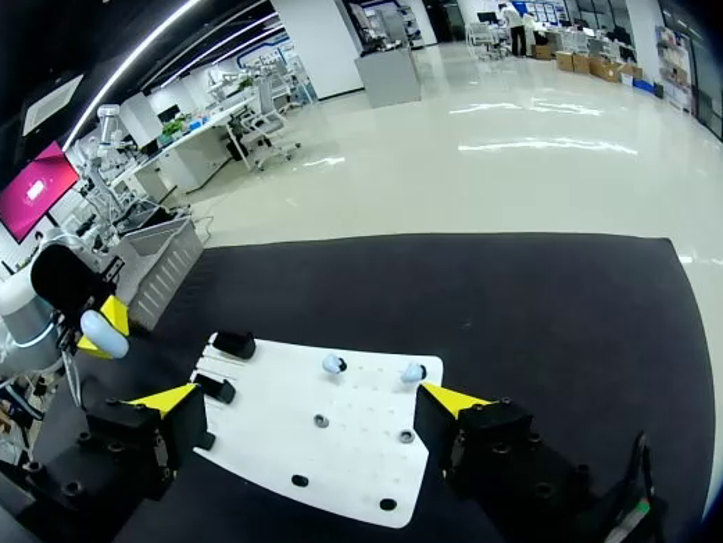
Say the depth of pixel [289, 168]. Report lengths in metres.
Approximately 2.824 m.
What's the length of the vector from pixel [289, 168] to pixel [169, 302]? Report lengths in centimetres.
About 264.1 cm apart.
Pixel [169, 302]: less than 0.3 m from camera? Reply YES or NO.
NO.
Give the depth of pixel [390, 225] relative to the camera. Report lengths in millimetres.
Roughly 1713 mm.
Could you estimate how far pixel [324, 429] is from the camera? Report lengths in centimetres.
About 24.0 cm from the camera.
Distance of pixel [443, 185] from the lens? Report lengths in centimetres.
I'd say 186.0 cm.
